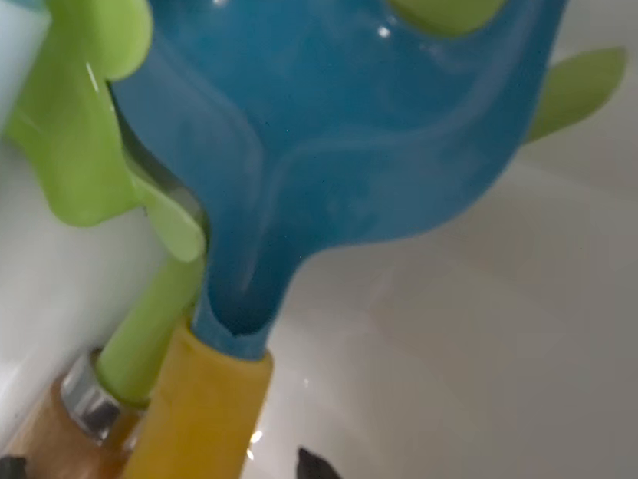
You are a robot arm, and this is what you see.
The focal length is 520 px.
What distance is pixel column 596, row 97 from the camera at (millimeters)? Reply in plain English. The range from the camera to pixel column 596, row 97 is 107 mm.
What distance is pixel column 66, row 185 from the camera at (millimeters)? Reply in plain English. The range from the camera to pixel column 66, row 185 is 85 mm.
What distance is pixel column 67, row 136 from the camera at (millimeters)? Reply in plain English. The range from the camera to pixel column 67, row 136 is 78 mm.
What distance is pixel column 416, row 104 from the camera at (millimeters)? Reply in plain English. The range from the camera to pixel column 416, row 104 is 92 mm.
What distance is pixel column 452, row 86 from the camera at (millimeters)? Reply in plain English. The range from the camera to pixel column 452, row 86 is 93 mm.
What distance is pixel column 361, row 159 from the camera at (millimeters)? Reply in plain English. The range from the camera to pixel column 361, row 159 is 91 mm.
